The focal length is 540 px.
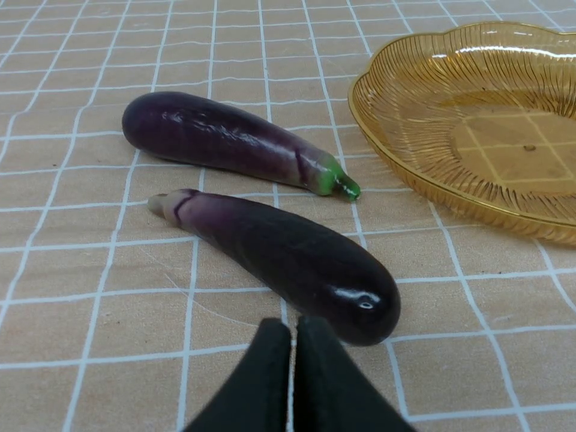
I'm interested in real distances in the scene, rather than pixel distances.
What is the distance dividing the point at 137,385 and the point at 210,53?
346 millimetres

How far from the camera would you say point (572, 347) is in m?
0.256

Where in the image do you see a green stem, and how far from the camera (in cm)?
[338, 181], 33.2 cm

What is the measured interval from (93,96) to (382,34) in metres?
0.278

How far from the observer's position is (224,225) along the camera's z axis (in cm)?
28.9

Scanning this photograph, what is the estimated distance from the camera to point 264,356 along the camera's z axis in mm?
95

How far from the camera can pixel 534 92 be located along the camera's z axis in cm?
42.6

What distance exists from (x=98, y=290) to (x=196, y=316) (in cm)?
5.7

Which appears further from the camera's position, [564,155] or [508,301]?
[564,155]

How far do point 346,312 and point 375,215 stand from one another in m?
0.102

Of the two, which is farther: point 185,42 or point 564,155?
point 185,42

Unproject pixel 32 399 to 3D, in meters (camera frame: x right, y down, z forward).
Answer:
(-0.114, 0.082, 0.240)

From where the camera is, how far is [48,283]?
0.958 ft

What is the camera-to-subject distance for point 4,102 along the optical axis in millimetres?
441

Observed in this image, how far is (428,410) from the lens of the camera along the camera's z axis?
9.29 inches

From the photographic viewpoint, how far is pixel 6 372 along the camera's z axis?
0.251 metres

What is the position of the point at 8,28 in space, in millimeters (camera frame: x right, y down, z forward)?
(-284, -191, 553)

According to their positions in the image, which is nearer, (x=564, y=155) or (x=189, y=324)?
(x=189, y=324)
